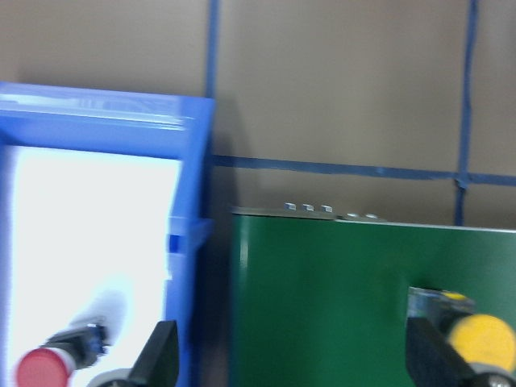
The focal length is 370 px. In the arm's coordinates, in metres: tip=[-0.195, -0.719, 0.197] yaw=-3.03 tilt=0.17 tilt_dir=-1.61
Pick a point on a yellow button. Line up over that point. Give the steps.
Yellow button: pixel (482, 338)
Going straight down, the gripper lands at: (274, 278)
Gap right in the image ≈ 0.123 m
Gap up in the image ≈ -0.030 m
Image right, in the arm's axes = (cos(yaw), sin(yaw)) = (cos(-3.03), sin(-3.03)) = (-0.994, -0.111)
Image up, in the arm's axes = (-sin(yaw), cos(yaw)) = (0.111, -0.994)
Move = gap right × image right + gap up × image up = 0.123 × (-0.994, -0.111) + (-0.030) × (0.111, -0.994) = (-0.126, 0.016) m
New position = tip + move = (-0.195, -0.719) + (-0.126, 0.016) = (-0.321, -0.703) m
Length of the move = √((-0.126)² + 0.016²) = 0.127 m
Already lined up (within 0.02 m)? 0.127 ≥ 0.02, so no
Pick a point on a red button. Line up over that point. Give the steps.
Red button: pixel (42, 368)
Going straight down, the gripper lands at: (274, 278)
Gap right in the image ≈ -0.161 m
Gap up in the image ≈ -0.052 m
Image right, in the arm's axes = (cos(yaw), sin(yaw)) = (cos(-3.03), sin(-3.03)) = (-0.994, -0.111)
Image up, in the arm's axes = (-sin(yaw), cos(yaw)) = (0.111, -0.994)
Move = gap right × image right + gap up × image up = -0.161 × (-0.994, -0.111) + (-0.052) × (0.111, -0.994) = (0.154, 0.070) m
New position = tip + move = (-0.195, -0.719) + (0.154, 0.070) = (-0.041, -0.649) m
Length of the move = √(0.154² + 0.070²) = 0.169 m
Already lined up (within 0.02 m)? 0.169 ≥ 0.02, so no
